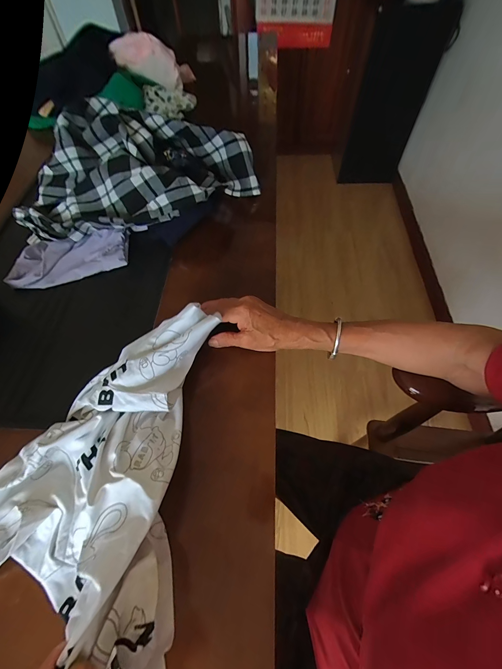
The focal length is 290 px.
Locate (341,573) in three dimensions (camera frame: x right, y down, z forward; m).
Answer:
(0.102, 0.271, 0.313)

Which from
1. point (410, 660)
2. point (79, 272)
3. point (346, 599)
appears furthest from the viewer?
point (79, 272)

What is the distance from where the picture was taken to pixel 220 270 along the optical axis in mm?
520

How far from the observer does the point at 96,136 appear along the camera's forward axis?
514mm

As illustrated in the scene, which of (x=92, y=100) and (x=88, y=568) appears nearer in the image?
(x=88, y=568)

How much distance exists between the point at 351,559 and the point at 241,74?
2.24 m

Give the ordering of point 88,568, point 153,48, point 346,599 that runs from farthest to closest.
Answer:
1. point 153,48
2. point 346,599
3. point 88,568

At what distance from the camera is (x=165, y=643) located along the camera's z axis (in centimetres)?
21.4

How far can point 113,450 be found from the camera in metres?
0.29

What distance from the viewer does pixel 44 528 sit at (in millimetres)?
289

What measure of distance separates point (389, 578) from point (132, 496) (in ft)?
0.79

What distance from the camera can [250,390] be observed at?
0.38 metres

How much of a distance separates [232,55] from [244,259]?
1763mm

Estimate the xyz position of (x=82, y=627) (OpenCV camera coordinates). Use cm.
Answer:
(-12.2, 21.3, 19.6)

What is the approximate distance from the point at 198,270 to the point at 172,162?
8.46 inches

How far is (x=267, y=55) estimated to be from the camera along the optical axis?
1.55 m

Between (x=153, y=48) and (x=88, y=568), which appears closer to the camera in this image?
(x=88, y=568)

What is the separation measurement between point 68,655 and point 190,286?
47.5 cm

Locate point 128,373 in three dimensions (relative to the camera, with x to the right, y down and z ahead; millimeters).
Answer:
(-144, 48, 332)

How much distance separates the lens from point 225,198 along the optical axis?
63.0 cm

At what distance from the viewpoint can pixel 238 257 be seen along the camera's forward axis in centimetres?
50.4

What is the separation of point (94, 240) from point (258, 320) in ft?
1.20

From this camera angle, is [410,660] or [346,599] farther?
[346,599]
